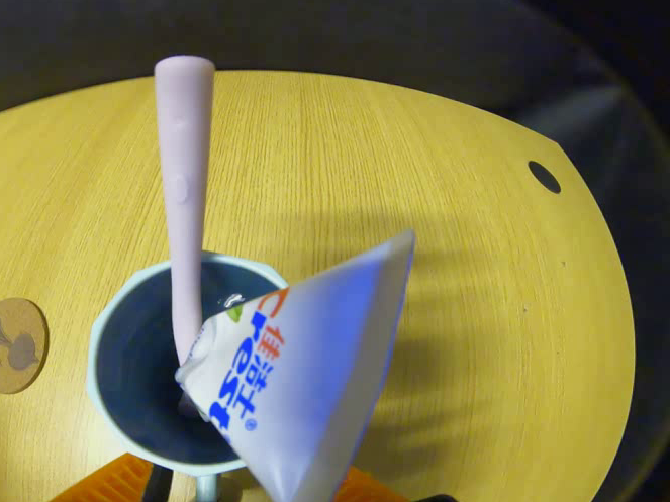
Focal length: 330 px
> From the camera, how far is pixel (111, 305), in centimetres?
Approximately 8.6 centimetres
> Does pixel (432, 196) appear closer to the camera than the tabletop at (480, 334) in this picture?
No
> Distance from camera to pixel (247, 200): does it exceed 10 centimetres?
Yes
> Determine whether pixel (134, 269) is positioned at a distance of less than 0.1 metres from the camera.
No
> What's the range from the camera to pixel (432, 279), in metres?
Approximately 0.239 metres
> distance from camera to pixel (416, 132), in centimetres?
Approximately 34.4 centimetres
